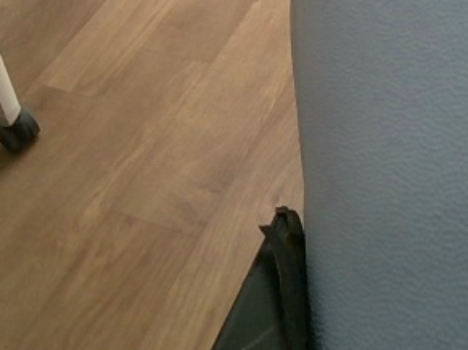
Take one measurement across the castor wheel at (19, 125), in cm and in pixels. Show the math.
Real span ≈ 4.4 cm
Edge pixels: (0, 140), (31, 117)
Span in pixels = √((31 − 0)² + (140 − 117)²) = 39 px
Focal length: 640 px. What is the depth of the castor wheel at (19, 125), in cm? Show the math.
Distance from the camera = focal length × real span ÷ span in pixels = 640 × 4.4 ÷ 39 = 72.2 cm
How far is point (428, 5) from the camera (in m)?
0.069
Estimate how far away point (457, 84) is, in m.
0.066
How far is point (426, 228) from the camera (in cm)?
6.6
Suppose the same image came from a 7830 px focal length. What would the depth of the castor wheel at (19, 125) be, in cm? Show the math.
Distance from the camera = focal length × real span ÷ span in pixels = 7830 × 4.4 ÷ 39 = 883.4 cm
